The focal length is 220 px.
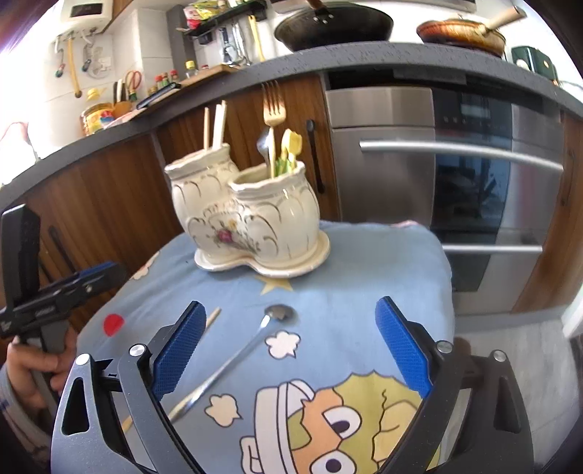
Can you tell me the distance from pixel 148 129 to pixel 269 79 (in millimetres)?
362

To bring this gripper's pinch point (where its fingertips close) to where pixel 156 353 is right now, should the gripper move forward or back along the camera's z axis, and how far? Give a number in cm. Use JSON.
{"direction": "back", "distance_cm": 6.2}

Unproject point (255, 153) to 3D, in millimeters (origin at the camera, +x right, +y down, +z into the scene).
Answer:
(-80, -190, 457)

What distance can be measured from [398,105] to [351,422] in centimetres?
44.4

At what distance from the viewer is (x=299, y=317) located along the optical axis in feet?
0.68

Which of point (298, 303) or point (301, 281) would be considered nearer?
point (298, 303)

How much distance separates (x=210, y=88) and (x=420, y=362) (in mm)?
519

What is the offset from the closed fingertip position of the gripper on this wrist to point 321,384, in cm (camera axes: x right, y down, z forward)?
(2.1, 7.2, 1.4)

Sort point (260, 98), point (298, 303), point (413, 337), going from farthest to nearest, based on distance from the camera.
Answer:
point (260, 98) → point (298, 303) → point (413, 337)

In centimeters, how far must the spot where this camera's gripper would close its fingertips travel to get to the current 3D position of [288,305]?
9.8

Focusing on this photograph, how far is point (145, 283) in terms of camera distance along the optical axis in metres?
0.29

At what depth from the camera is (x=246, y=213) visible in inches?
8.12

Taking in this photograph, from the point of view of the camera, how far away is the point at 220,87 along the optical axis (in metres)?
0.36

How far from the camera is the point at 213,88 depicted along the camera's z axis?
0.36 meters

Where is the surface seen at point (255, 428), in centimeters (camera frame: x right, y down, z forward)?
(-2.6, 13.5, 11.8)

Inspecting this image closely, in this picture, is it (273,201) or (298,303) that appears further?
(298,303)

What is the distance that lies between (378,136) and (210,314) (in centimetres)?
39.4

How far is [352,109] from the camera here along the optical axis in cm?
34.7

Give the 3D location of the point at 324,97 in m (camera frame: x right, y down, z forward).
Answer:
(0.060, -0.268, 0.354)

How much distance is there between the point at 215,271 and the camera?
288 mm

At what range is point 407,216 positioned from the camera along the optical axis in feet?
1.40

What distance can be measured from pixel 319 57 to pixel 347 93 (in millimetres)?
85

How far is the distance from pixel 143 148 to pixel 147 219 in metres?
0.20

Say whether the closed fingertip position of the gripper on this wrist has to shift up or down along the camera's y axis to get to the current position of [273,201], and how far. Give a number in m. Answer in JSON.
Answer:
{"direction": "up", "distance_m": 0.072}

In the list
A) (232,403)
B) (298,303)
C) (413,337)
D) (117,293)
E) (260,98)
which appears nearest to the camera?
(413,337)

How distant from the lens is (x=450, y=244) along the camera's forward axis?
0.39 m

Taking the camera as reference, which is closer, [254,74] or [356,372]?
[356,372]
